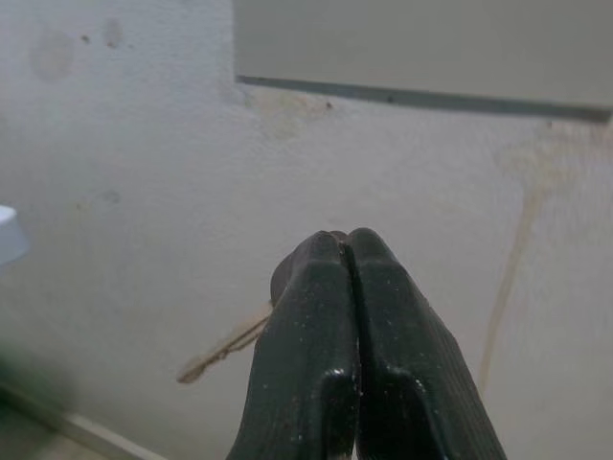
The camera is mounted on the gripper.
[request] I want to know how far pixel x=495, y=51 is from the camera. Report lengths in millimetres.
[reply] Around 258 mm.
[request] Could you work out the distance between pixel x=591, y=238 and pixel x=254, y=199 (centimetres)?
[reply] 29.0 cm or so.
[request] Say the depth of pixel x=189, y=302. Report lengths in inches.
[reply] The camera is 19.8 in from pixel x=189, y=302.
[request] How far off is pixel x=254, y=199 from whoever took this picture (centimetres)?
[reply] Approximately 39.5 cm.
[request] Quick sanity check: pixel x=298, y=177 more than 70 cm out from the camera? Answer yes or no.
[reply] No
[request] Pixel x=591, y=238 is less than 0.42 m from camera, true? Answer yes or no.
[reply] Yes
